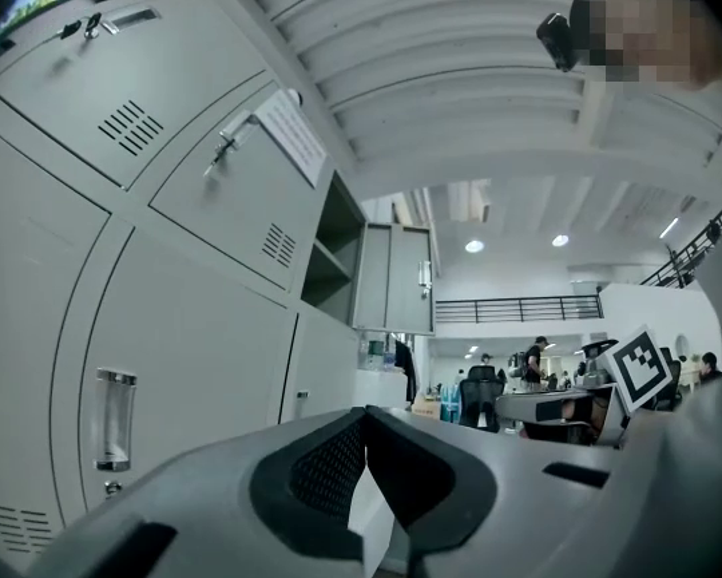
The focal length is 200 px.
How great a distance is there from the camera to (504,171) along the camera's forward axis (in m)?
1.20

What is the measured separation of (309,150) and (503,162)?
4.685ft

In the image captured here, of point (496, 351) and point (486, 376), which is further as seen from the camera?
point (496, 351)

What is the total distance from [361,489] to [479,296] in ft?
20.85

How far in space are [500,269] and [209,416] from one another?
7.13m

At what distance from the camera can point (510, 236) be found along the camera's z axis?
15.367 feet

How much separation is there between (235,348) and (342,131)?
173.1cm

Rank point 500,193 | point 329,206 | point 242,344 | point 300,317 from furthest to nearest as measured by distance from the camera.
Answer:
point 500,193, point 329,206, point 300,317, point 242,344

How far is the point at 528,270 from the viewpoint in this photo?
5.26m

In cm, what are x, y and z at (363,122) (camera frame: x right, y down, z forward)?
(2.2, -126.5, 131.6)

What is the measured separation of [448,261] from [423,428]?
6894 millimetres

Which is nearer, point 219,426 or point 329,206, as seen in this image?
point 219,426

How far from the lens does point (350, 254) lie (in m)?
0.76

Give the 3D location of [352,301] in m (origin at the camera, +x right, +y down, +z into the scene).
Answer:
(-0.028, 0.041, 0.646)

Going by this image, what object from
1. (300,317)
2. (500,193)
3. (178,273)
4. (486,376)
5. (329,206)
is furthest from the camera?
(500,193)

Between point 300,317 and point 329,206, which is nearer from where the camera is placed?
point 300,317

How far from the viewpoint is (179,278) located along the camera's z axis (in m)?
0.19

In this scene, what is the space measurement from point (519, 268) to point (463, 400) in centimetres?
554.0

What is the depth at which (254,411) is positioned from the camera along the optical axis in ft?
0.84

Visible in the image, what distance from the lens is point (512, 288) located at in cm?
531.9

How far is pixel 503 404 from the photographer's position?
0.17m

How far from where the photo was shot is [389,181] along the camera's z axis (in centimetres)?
149.8

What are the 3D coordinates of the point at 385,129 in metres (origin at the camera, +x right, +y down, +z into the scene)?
(0.192, -1.226, 1.343)
